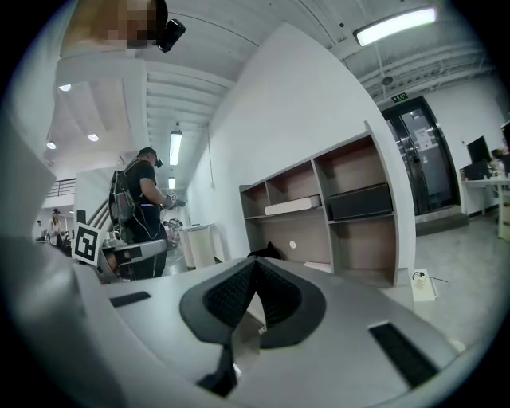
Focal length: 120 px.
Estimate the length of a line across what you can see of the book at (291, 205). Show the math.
Actual span ≈ 28.3 cm
Edge pixels: (264, 211), (320, 200)
Apparent span = √((320 - 264)² + (211 - 200)²) = 57 px
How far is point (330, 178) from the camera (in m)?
0.54
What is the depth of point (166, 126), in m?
1.88
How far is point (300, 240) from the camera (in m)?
0.71
